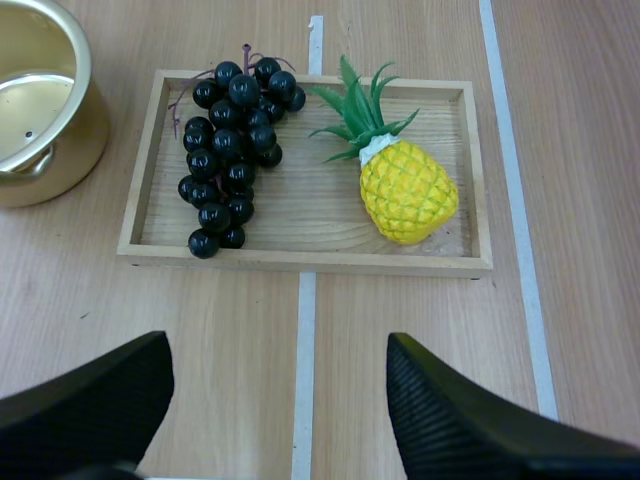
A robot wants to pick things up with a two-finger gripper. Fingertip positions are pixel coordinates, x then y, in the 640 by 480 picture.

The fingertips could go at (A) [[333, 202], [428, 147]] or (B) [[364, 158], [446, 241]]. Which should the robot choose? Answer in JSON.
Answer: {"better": "A", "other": "finger_hits_object"}

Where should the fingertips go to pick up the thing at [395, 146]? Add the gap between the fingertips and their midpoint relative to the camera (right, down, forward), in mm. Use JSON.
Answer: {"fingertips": [[351, 221], [454, 176]], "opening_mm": 83, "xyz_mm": [56, -31, 270]}

